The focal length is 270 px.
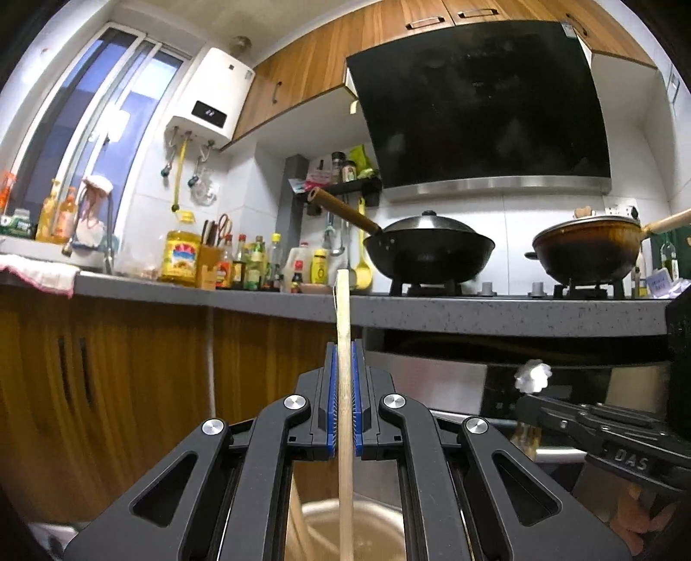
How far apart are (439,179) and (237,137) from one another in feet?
3.180

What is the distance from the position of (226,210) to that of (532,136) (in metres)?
1.346

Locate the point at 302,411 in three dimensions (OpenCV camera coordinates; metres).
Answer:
(-0.014, 0.040, 0.077)

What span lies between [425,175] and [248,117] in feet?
2.996

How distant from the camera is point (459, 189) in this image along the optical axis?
85.1cm

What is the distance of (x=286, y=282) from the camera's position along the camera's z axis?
3.602 ft

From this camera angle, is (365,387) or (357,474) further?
(357,474)

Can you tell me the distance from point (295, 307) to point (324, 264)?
695mm

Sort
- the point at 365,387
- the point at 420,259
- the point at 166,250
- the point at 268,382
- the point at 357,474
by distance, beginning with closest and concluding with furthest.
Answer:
the point at 365,387 < the point at 357,474 < the point at 268,382 < the point at 420,259 < the point at 166,250

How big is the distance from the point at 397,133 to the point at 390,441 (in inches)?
39.05

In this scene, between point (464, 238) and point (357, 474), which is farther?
point (464, 238)

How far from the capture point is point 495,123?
663 mm

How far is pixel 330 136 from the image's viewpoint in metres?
1.088

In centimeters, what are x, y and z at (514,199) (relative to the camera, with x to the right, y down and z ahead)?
(60.0, -30.7, 77.6)

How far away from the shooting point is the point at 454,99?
0.687 m

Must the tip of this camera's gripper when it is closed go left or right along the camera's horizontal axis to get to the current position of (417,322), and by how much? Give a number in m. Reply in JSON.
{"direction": "right", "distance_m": 0.095}

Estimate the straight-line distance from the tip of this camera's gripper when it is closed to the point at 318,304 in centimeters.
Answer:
31.0

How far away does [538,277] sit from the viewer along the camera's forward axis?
0.711 metres

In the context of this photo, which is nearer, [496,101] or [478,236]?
[478,236]

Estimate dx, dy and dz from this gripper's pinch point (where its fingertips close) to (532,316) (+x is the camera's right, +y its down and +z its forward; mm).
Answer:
(223, 3, 128)

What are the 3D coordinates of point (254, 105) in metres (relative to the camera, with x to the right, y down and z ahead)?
(-0.461, -0.912, 1.064)

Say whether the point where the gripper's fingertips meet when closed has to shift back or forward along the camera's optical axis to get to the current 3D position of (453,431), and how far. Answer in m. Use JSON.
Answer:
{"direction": "back", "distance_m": 0.059}

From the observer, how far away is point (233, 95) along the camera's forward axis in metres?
1.058

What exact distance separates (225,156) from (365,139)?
0.760 metres

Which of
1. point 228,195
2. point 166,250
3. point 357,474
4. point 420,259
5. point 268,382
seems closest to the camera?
point 357,474

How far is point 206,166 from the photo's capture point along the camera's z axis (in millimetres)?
1138

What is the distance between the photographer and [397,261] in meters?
0.623
